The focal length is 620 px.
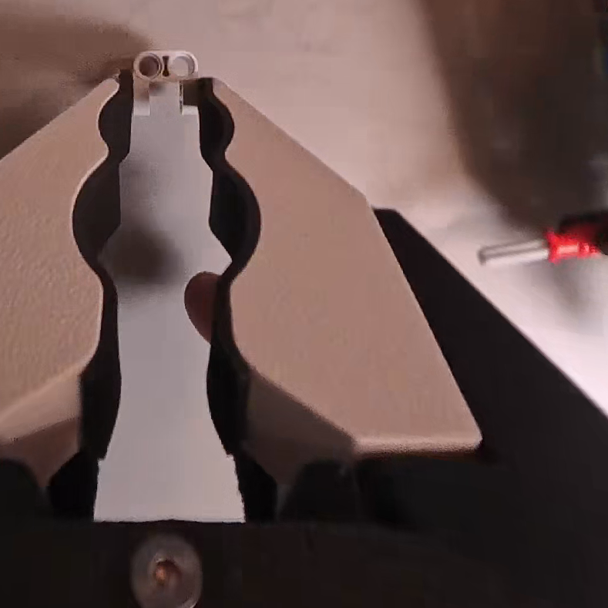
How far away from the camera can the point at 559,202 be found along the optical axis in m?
0.19

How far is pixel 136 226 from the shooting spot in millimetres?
156

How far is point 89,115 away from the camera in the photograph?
10.4cm

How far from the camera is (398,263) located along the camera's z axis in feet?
0.30

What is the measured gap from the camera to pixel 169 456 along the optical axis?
170 mm

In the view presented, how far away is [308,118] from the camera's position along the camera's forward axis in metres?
0.16

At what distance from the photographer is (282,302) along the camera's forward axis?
82 millimetres
